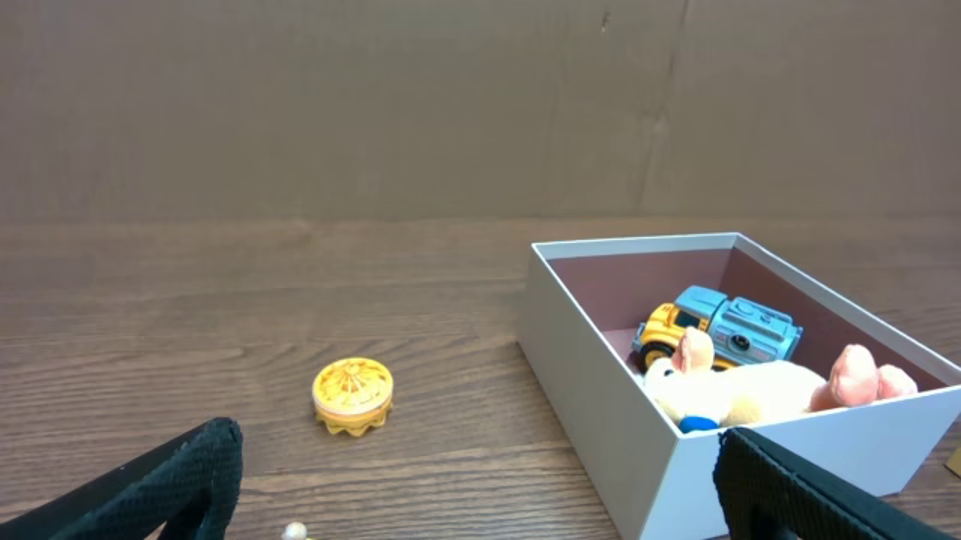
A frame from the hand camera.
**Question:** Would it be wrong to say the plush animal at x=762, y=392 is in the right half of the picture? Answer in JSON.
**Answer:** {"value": "no"}

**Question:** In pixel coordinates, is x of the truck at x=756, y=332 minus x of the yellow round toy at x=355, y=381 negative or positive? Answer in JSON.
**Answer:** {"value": "positive"}

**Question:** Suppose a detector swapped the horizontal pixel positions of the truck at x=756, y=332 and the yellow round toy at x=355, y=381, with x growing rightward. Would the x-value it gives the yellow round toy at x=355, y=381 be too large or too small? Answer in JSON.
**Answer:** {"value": "too large"}

